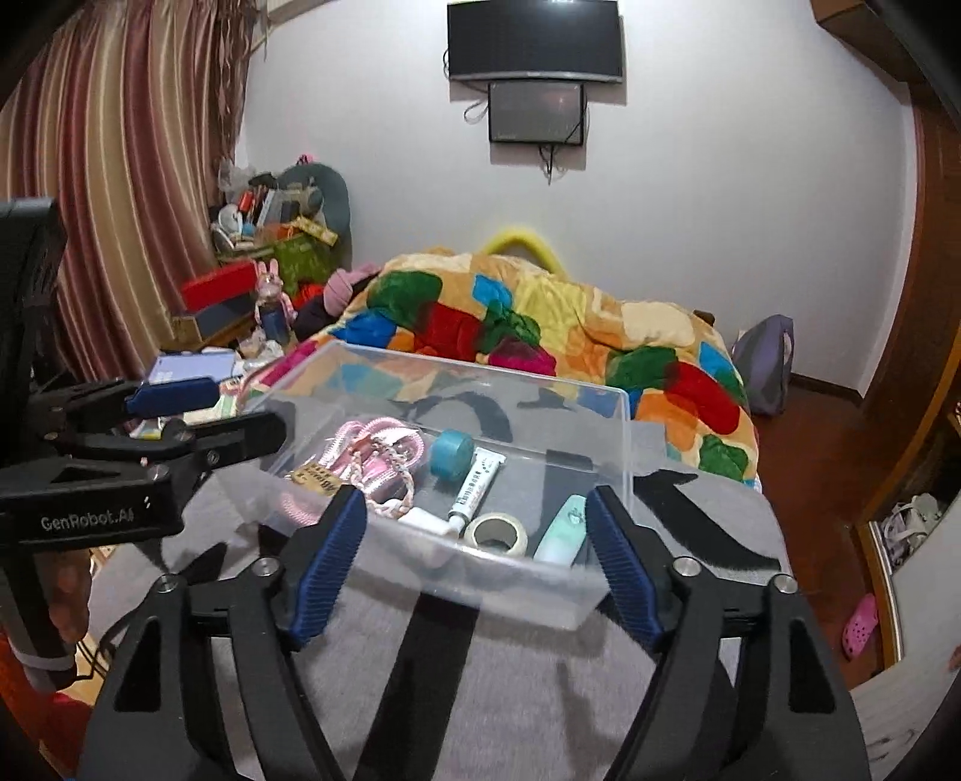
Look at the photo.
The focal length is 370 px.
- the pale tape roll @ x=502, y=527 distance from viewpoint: 9 in
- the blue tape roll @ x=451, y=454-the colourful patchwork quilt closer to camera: the blue tape roll
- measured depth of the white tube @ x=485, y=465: 11 in
